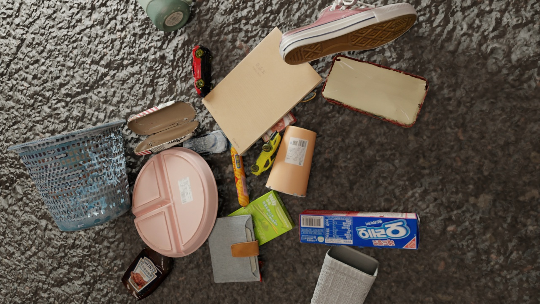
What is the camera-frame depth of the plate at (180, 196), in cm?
80.3
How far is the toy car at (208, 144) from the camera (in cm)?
81.1
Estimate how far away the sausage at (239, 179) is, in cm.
78.1
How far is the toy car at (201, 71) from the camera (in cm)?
79.9
